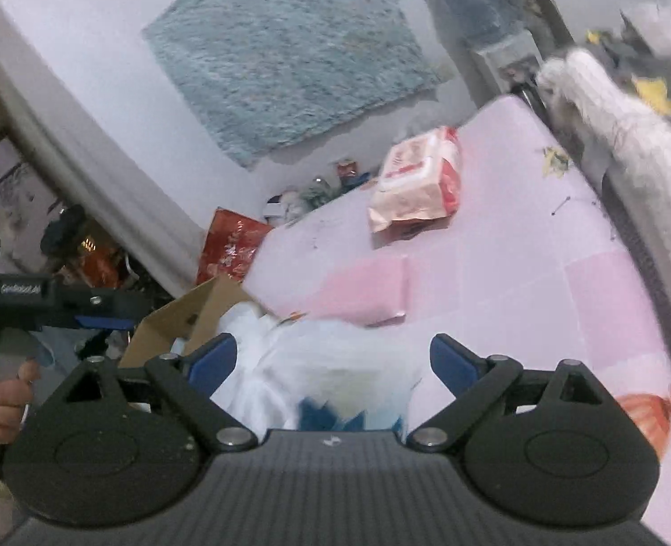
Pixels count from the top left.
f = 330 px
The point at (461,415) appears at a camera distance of 0.064m.
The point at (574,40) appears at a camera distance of 0.844m.
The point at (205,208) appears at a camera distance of 1.736m.
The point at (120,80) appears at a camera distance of 1.387m.
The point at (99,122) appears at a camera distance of 1.298m.
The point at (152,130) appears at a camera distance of 1.542m.
